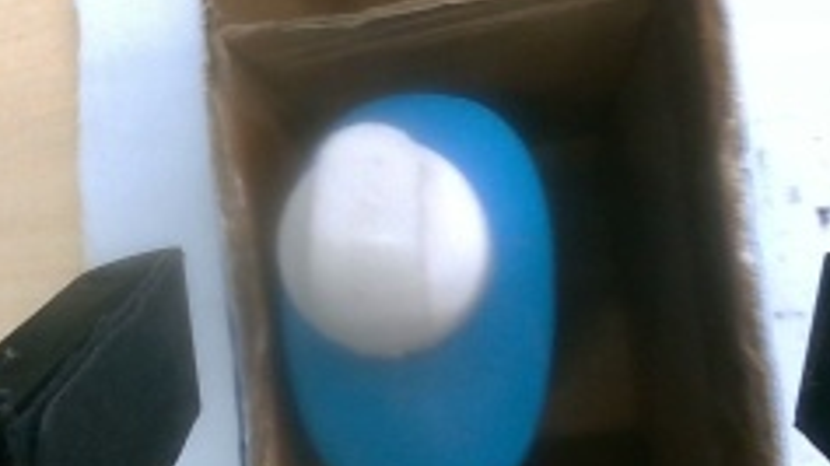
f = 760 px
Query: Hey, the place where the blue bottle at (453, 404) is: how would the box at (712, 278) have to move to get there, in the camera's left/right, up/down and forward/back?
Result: Left 52 millimeters, down 22 millimeters, back 18 millimeters.
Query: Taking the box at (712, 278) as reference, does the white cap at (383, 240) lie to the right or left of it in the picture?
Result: Left.
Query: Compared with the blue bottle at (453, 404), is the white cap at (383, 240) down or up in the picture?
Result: Up.
